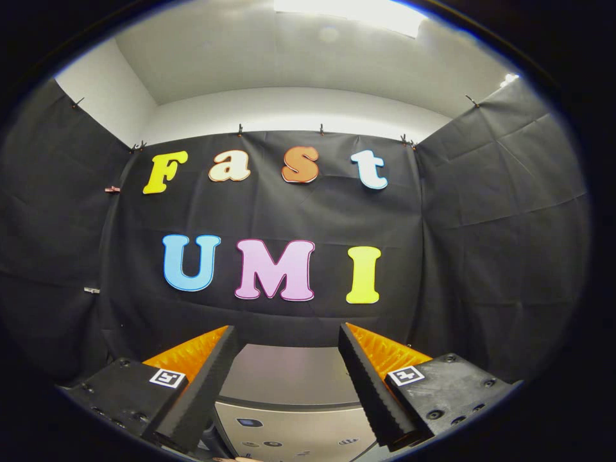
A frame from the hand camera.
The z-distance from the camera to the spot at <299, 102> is 75.8 inches.
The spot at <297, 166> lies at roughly 42.1 inches from the camera.
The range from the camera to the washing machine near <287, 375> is 12.1 inches.
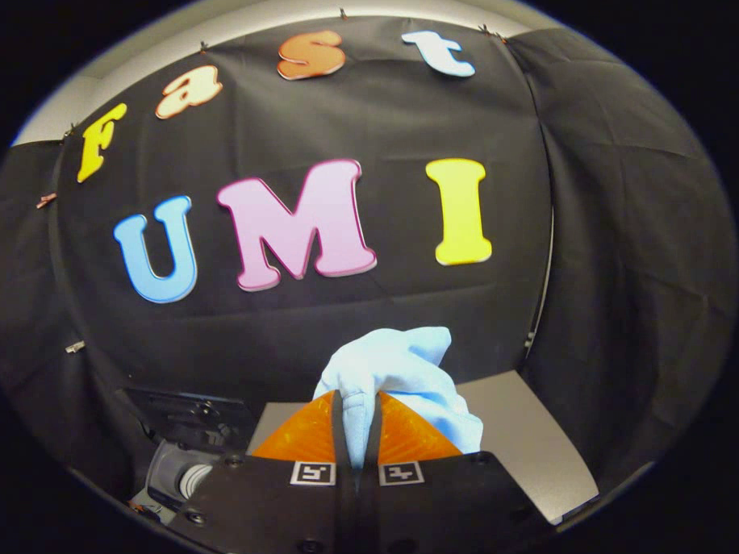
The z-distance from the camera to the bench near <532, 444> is 10.1 inches.
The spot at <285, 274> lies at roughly 24.5 inches from the camera.
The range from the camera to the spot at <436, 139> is 21.9 inches.
